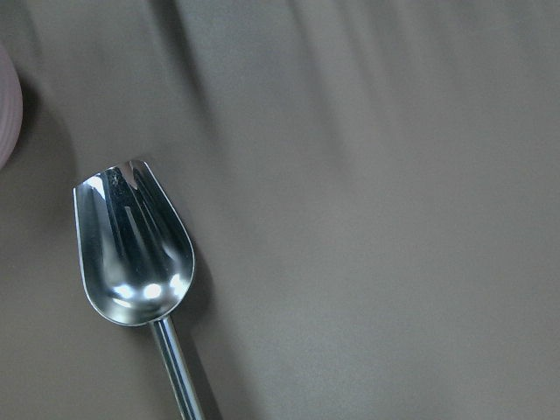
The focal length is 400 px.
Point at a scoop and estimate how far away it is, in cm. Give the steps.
Position in the image: (132, 257)
Edges: (88, 299), (189, 288)
Apparent size = √((189 - 88)² + (299 - 288)²) = 102 px
Physical size ≈ 8.6 cm
Depth = focal length · physical size / apparent size = 400 · 8.6 / 102 = 33.7 cm
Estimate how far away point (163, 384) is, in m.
0.380
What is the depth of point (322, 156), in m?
0.381
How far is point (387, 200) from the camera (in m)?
0.381
